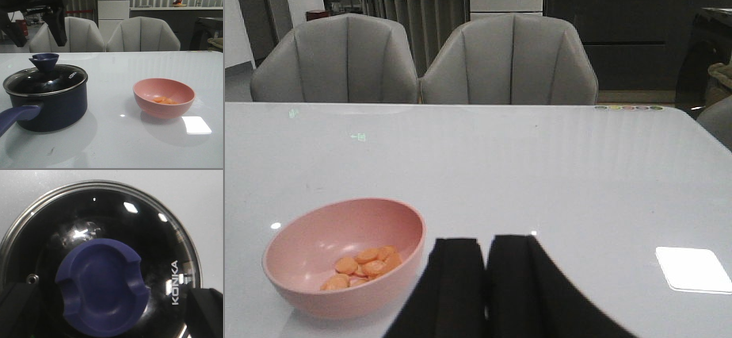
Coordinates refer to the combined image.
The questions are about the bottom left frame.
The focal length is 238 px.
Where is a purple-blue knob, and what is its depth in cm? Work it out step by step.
Position in the image: (102, 287)
Endpoints: (89, 240), (115, 336)
Apparent span = sqrt((115 - 89)^2 + (336 - 240)^2) = 99 px
Physical span ≈ 6.0 cm
Distance = focal length * physical span / apparent span = 238 * 6.0 / 99 = 14.4 cm
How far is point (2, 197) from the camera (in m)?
0.282
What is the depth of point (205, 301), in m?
0.096
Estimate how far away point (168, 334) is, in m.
0.196
